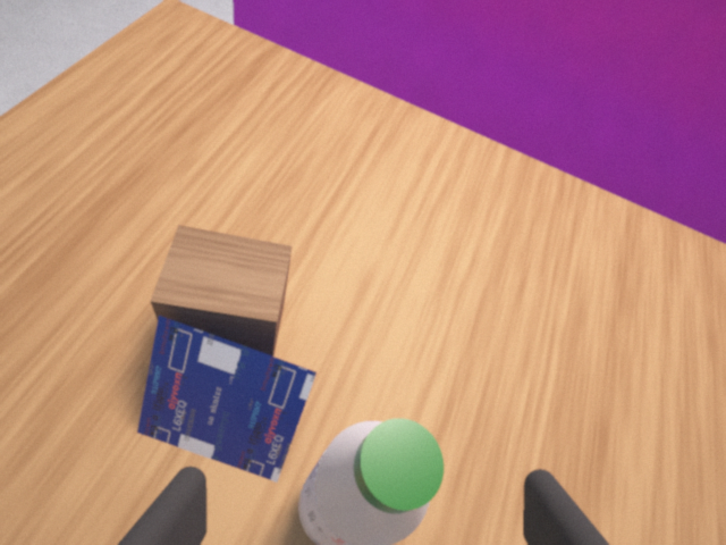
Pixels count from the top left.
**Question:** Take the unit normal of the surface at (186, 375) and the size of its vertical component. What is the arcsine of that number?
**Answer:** 34 degrees.

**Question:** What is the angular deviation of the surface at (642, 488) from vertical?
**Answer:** 90 degrees.

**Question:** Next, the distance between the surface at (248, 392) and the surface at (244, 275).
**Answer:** 6 centimetres.

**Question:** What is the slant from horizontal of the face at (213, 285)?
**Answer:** 0 degrees.

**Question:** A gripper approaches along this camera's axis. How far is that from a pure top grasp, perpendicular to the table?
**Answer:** 34 degrees.

